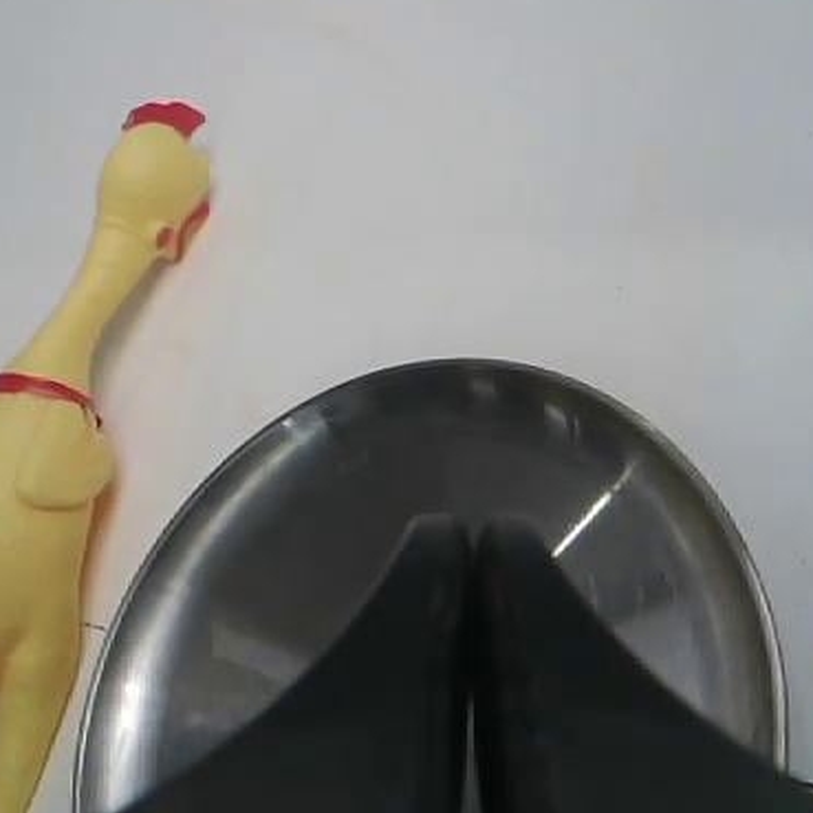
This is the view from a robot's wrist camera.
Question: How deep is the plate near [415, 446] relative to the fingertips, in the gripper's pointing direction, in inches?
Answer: 11.7 in

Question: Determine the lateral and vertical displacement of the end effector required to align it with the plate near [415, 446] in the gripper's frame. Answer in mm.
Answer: Left by 14 mm and down by 116 mm

